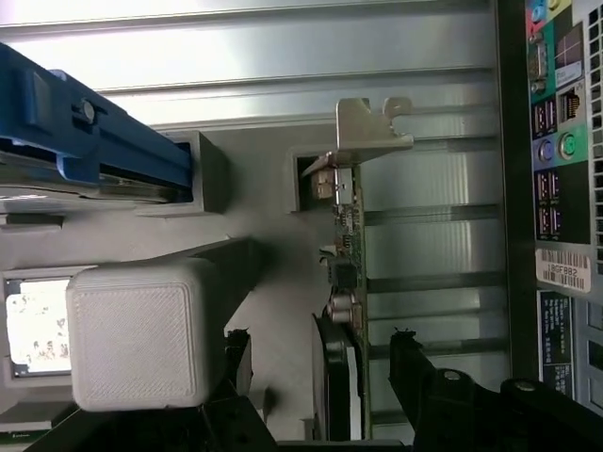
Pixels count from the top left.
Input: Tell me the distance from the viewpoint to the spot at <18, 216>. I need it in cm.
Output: About 17.9 cm
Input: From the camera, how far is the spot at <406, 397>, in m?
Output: About 0.125 m
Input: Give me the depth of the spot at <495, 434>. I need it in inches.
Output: About 3.4 in
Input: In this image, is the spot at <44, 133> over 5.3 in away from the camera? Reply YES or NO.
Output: NO
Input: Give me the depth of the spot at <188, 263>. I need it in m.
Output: About 0.077 m
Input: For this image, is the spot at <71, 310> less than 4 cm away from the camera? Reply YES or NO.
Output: NO
